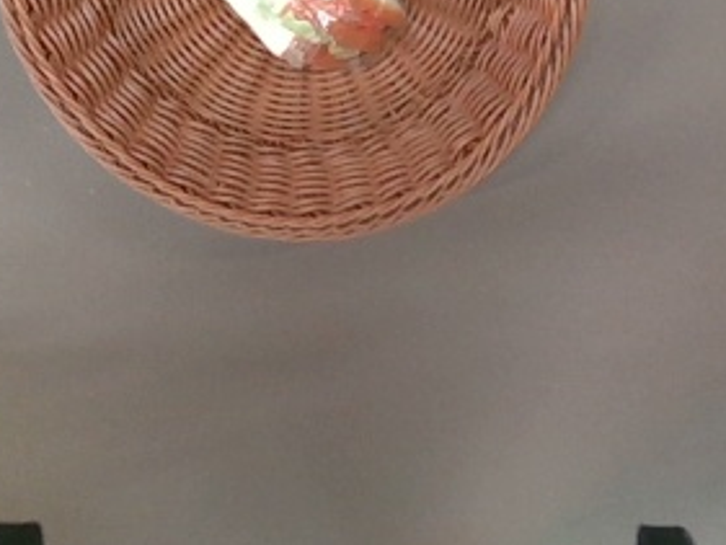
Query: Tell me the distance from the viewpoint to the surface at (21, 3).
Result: around 49.7 cm
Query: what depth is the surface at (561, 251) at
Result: around 59.7 cm
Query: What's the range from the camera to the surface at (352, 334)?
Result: around 62.4 cm
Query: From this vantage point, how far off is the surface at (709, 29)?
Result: around 54.2 cm
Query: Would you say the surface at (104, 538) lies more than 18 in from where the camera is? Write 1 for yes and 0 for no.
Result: 1
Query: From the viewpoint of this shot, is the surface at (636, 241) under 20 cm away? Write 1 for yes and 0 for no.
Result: 0
